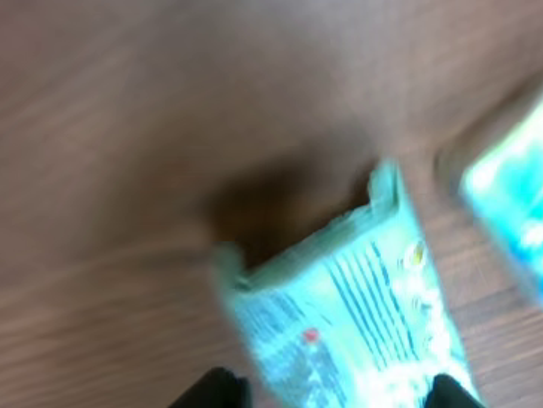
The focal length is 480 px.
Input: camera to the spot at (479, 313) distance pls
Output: 18.8cm
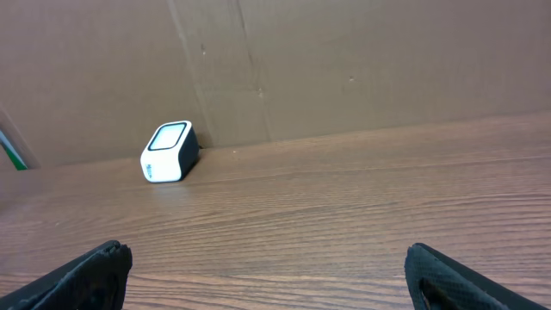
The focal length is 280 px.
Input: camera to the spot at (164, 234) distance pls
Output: 42.1cm
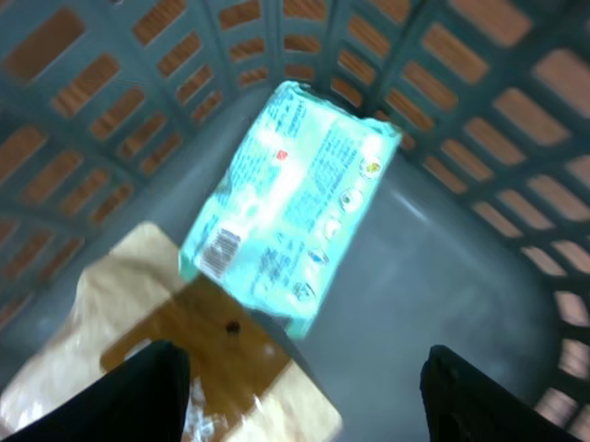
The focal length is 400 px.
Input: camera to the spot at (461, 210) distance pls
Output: 21.9cm
